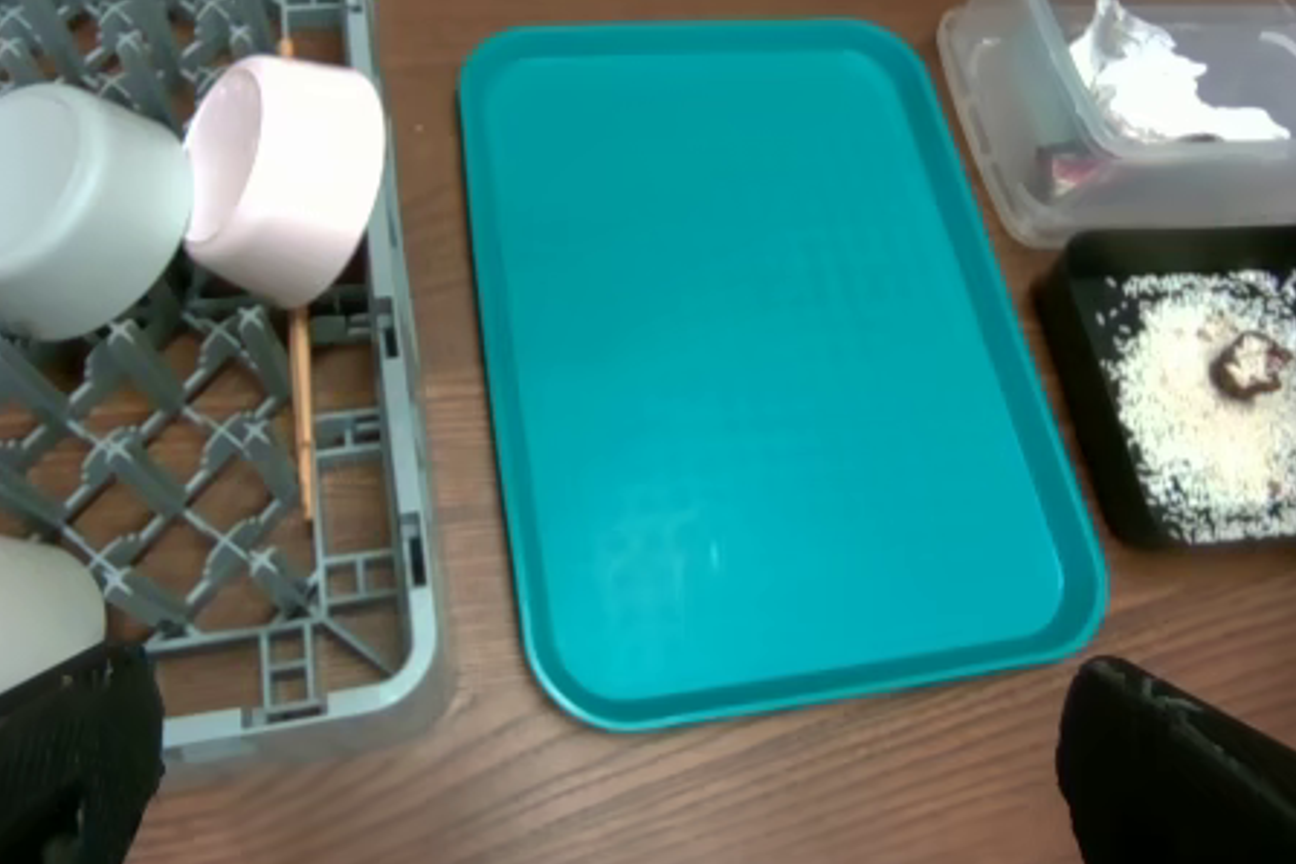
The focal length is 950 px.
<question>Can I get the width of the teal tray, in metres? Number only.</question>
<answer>0.302</answer>
